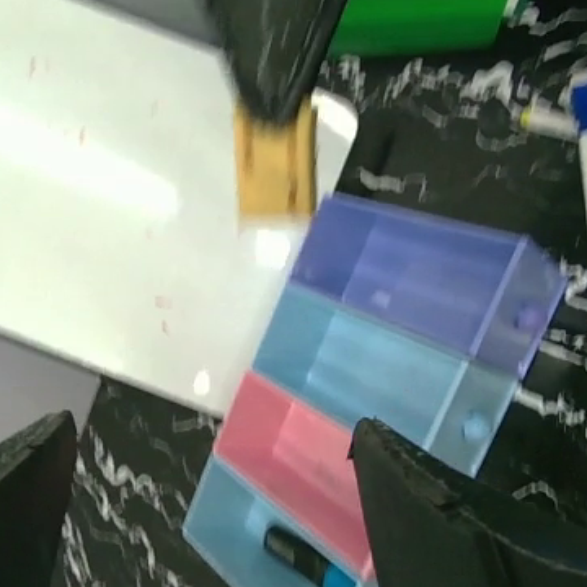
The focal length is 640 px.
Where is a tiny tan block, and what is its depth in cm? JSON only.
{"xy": [273, 155], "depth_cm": 17.2}
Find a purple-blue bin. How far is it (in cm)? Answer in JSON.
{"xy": [475, 289], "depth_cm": 45.1}
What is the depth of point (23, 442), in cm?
11.6
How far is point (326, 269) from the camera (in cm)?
51.1
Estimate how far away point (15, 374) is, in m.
0.72
